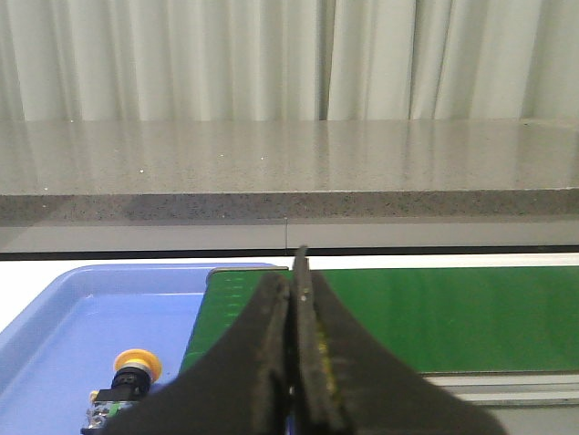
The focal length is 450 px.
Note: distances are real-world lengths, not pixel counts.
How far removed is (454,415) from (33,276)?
24.70 inches

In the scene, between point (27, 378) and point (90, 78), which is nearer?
point (27, 378)

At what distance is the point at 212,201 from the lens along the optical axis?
0.59 meters

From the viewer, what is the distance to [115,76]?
3.584 ft

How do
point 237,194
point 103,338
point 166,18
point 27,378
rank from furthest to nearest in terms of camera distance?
point 166,18, point 237,194, point 103,338, point 27,378

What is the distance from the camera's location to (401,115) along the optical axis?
1.09 meters

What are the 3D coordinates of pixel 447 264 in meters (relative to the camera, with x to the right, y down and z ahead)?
(0.205, 0.061, 0.585)

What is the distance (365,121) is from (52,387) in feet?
2.82

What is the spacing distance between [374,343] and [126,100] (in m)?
1.16

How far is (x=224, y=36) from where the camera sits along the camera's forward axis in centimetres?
104.4

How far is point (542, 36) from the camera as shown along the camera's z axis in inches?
40.11

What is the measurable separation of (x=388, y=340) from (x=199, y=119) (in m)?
0.91

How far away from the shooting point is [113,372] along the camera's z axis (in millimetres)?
408

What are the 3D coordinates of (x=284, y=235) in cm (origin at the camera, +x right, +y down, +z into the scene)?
(-0.6, 2.5, 61.4)

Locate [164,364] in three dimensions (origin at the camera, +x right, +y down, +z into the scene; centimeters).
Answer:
(-11.4, 13.4, 41.8)

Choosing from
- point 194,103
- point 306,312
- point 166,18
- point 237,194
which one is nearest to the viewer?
point 306,312

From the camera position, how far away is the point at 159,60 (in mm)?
1071

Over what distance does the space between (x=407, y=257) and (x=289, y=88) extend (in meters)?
0.63

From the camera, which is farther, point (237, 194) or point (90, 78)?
point (90, 78)

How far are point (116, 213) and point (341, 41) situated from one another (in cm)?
68.7

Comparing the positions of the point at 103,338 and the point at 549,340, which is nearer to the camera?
the point at 549,340

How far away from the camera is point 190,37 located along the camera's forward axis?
1047 millimetres

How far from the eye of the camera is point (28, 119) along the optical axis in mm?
1133
